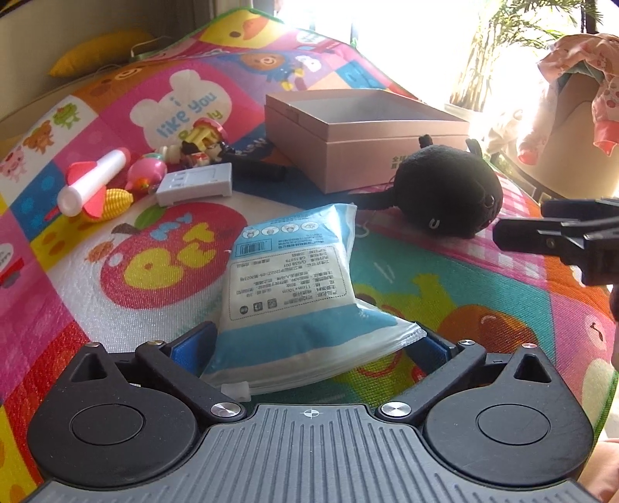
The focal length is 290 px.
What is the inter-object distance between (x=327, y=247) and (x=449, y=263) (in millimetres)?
112

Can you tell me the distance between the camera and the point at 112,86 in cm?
32.0

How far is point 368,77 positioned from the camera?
52.5 centimetres

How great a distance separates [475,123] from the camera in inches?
50.22

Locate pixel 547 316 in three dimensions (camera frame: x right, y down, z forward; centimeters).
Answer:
(16.6, 4.3, 14.8)

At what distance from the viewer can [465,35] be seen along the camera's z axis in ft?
3.673

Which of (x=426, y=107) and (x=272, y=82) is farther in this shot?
(x=272, y=82)

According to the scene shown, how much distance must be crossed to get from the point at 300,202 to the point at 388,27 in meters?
2.604

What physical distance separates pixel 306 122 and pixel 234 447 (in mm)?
264

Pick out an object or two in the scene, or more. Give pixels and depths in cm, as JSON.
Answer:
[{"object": "wipes pack", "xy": [298, 286], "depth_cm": 11.8}, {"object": "mat", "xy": [445, 279], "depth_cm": 18.1}]

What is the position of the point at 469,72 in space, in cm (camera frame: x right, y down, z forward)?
(89.8, -103.0, 119.7)

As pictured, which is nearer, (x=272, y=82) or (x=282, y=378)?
(x=282, y=378)

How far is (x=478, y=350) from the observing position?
0.083 meters

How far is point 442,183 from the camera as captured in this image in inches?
7.24

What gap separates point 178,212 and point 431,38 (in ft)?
7.496

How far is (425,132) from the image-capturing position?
262mm

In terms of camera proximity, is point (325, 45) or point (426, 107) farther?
point (325, 45)

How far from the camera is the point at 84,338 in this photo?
135 mm
